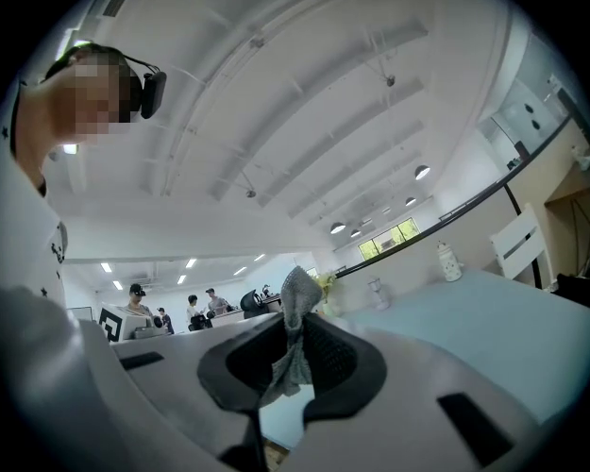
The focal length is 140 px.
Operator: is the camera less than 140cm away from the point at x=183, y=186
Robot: No.
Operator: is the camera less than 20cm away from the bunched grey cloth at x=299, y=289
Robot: Yes.
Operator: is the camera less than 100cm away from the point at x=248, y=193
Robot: No.
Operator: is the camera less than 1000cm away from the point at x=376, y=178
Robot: Yes.
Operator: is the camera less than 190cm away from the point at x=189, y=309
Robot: No.
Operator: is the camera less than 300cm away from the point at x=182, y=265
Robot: No.
